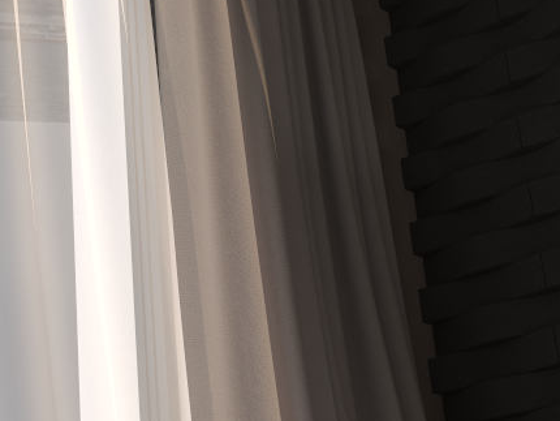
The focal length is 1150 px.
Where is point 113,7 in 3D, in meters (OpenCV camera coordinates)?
(-0.35, -0.44, 2.51)

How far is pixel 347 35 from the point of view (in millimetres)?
3475

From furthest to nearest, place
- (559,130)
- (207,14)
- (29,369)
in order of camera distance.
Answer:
(559,130), (207,14), (29,369)

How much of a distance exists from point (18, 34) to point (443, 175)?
143cm

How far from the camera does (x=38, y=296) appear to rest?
6.86ft

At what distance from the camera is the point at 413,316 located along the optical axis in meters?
3.32

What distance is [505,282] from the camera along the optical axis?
306 centimetres

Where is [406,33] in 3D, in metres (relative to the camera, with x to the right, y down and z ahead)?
(0.38, -0.54, 3.44)

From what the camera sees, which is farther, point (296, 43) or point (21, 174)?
point (296, 43)

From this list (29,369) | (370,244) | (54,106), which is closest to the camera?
(29,369)

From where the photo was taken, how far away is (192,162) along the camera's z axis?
2.60 metres

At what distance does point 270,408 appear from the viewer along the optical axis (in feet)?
8.20

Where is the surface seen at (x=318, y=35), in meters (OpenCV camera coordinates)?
(0.11, -0.50, 3.28)

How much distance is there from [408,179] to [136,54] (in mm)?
1016

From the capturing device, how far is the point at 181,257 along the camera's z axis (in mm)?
2502

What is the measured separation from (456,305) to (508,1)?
0.87 meters

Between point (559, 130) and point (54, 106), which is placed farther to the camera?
point (559, 130)

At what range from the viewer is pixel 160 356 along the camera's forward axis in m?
2.37

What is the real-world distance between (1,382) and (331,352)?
3.20 feet

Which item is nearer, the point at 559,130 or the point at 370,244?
the point at 559,130

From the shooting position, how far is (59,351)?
7.09ft

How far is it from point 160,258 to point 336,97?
105 centimetres

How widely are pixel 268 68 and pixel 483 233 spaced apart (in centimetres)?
74
